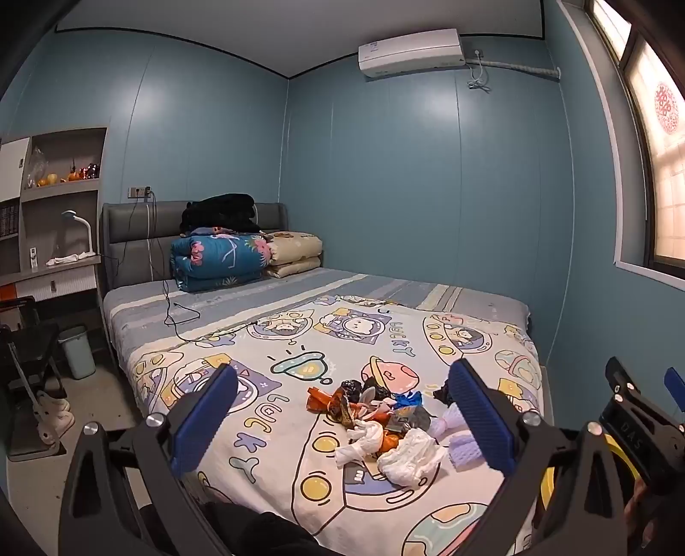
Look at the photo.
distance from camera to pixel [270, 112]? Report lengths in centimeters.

approximately 228.1 centimeters

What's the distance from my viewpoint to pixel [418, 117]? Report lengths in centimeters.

approximately 168.3 centimeters

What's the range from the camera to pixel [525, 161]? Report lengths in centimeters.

approximately 131.4 centimeters

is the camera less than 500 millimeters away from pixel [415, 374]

no

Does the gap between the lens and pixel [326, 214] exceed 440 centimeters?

no

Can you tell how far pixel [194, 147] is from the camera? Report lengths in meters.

approximately 1.732 meters

